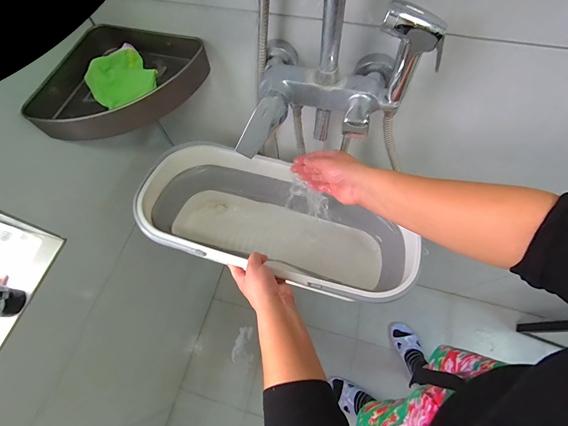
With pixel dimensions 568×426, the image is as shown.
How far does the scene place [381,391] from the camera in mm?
1247

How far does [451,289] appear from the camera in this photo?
138.1 centimetres

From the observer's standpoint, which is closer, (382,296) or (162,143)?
(382,296)

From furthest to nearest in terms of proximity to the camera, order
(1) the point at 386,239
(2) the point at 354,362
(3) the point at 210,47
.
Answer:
(2) the point at 354,362 → (1) the point at 386,239 → (3) the point at 210,47

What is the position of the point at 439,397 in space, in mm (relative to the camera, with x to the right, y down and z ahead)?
(254, 302, 460)

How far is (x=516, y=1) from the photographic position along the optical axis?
32.5cm

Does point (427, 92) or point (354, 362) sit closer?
point (427, 92)

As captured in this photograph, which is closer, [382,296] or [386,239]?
[382,296]

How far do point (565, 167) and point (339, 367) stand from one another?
1.147m

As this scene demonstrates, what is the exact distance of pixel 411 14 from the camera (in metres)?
0.295

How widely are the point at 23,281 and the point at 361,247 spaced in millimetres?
679

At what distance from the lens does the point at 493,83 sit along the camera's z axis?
399 millimetres

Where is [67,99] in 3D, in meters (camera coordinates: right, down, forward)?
(-0.351, -0.183, 0.455)

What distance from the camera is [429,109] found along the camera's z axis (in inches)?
18.26

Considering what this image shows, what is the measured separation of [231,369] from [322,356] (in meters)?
0.446

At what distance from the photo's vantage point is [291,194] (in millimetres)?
616

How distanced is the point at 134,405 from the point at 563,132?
1.656 metres

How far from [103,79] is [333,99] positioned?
373 millimetres

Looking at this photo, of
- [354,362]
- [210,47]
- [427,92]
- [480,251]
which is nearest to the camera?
[480,251]

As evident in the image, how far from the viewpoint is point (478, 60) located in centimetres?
36.7

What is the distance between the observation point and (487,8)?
335 mm

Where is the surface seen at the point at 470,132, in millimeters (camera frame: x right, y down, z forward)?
(327, -142, 492)

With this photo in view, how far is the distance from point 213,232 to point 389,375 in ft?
3.618
